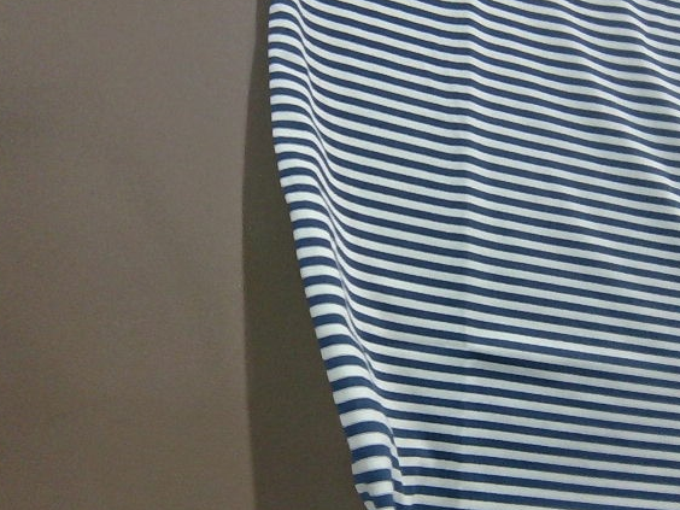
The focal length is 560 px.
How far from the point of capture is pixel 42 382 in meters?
0.185

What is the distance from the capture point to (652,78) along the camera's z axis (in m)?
0.258

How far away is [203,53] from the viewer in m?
0.210

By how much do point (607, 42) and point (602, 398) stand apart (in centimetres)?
16.1

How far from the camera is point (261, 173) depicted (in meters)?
0.209

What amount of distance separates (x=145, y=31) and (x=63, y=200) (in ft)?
0.225

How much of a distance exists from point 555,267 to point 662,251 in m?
0.053

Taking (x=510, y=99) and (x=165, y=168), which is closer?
(x=165, y=168)

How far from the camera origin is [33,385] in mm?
185

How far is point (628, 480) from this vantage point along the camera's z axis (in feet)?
0.713

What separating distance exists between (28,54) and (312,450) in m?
0.171

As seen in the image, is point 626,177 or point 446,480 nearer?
point 446,480

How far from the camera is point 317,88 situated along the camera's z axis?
22.3 centimetres

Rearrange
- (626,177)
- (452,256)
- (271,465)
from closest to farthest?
(271,465) → (452,256) → (626,177)

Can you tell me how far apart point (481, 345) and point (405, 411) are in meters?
0.039

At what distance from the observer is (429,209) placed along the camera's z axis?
225mm

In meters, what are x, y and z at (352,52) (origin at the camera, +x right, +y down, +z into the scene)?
(0.005, -0.083, 0.231)

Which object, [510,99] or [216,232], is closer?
[216,232]

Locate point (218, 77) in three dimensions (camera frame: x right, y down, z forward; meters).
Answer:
(-0.045, -0.066, 0.210)

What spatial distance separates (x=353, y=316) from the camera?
0.675 feet

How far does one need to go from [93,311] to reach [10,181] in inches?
2.06

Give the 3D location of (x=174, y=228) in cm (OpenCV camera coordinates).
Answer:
(-5.9, -0.9, 20.0)

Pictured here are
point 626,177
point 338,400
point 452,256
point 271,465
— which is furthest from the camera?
point 626,177
